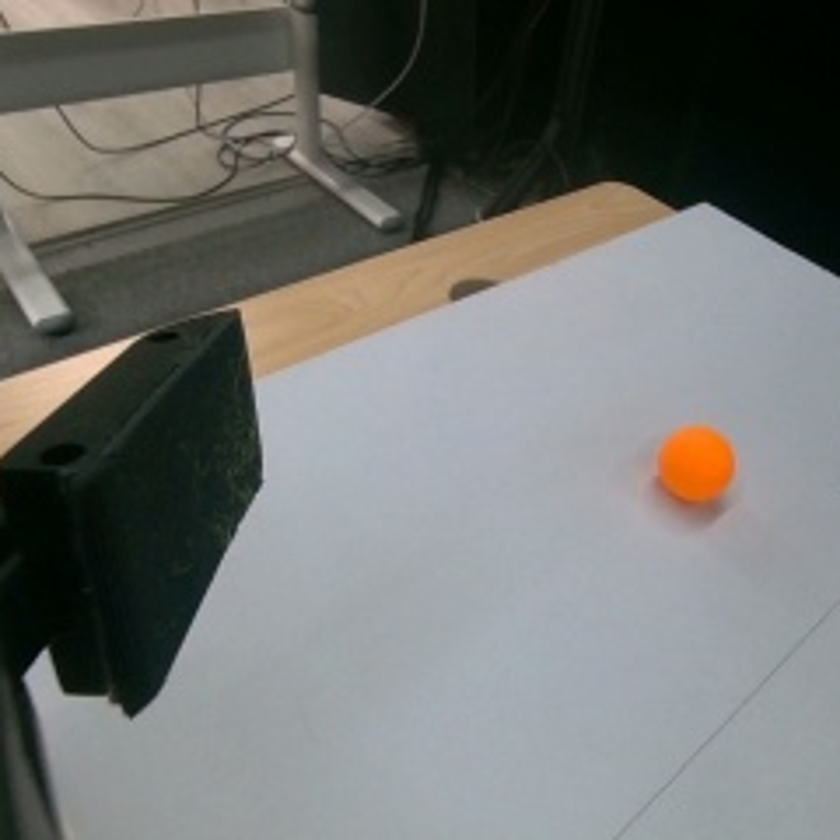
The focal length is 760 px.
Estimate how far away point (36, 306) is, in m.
1.459
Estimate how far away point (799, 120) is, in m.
1.335
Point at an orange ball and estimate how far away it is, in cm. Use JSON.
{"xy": [694, 463], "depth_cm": 38.9}
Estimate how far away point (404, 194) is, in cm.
208.0
